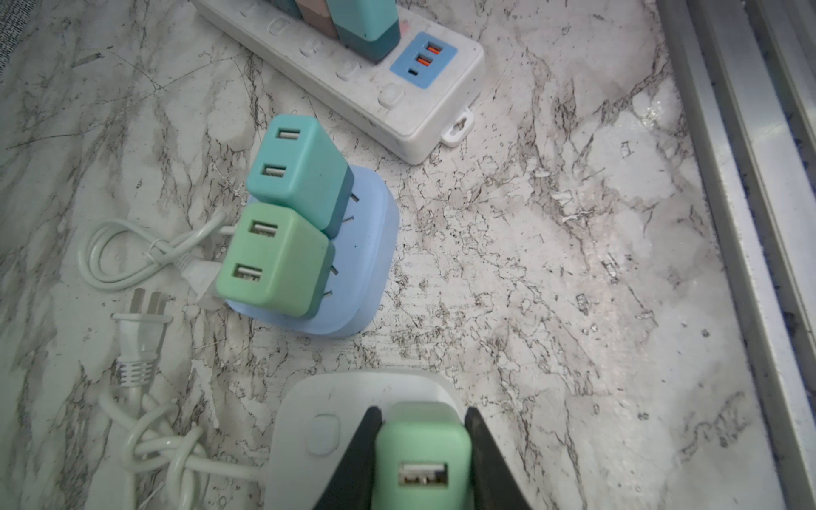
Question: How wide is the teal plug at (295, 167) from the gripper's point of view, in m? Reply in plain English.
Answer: Close to 0.047 metres.

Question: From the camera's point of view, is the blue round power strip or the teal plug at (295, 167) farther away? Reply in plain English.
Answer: Probably the blue round power strip.

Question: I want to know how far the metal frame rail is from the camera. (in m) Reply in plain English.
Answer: Around 0.150 metres.

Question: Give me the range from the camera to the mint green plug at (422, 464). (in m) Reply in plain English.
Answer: I'd estimate 0.072 metres.

